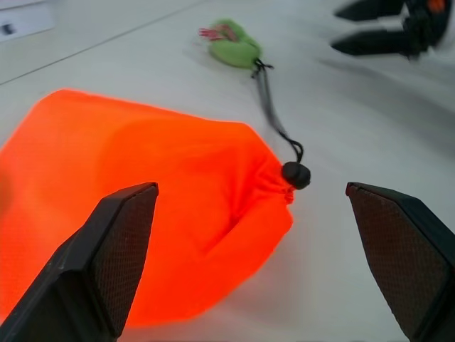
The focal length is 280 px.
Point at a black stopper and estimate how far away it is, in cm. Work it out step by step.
Position in the image: (296, 174)
Endpoints: (284, 165), (308, 184)
Apparent span = √((308 - 284)² + (184 - 165)²) = 31 px
True span ≈ 1.7 cm
Distance = focal length · true span / apparent span = 280 · 1.7 / 31 = 15.4 cm
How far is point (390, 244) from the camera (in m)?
0.077
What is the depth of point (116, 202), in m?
0.074
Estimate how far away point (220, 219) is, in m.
0.146
